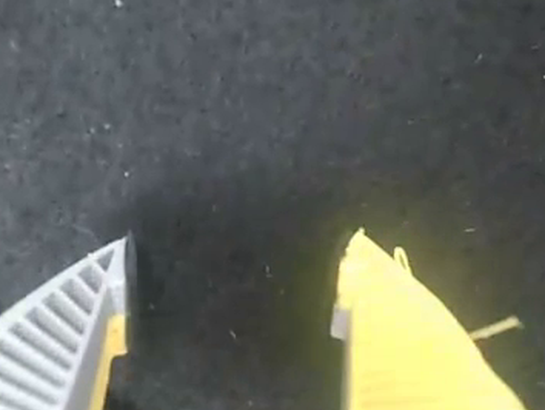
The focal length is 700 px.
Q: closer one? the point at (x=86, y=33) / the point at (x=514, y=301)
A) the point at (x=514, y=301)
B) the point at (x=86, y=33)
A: B
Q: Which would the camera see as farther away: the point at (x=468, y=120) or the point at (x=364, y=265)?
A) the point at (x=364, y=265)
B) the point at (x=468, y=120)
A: B
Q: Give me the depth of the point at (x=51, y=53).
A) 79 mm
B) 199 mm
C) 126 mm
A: C
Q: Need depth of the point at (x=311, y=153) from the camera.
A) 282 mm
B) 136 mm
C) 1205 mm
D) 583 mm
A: B
